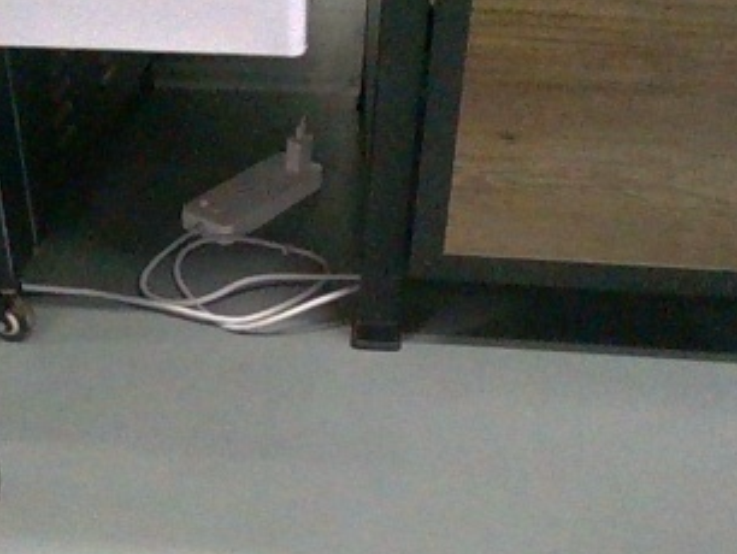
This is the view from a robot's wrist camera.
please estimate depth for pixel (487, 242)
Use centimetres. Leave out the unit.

94.9

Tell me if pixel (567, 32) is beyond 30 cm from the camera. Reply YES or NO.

YES

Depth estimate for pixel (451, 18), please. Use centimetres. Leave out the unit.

81.5

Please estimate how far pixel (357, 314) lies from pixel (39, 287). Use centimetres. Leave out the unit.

35.8

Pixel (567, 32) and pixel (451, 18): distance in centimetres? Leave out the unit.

10.2

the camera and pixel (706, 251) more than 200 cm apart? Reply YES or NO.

NO

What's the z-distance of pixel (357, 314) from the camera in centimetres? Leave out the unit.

99.6

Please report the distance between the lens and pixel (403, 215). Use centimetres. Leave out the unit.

92.2

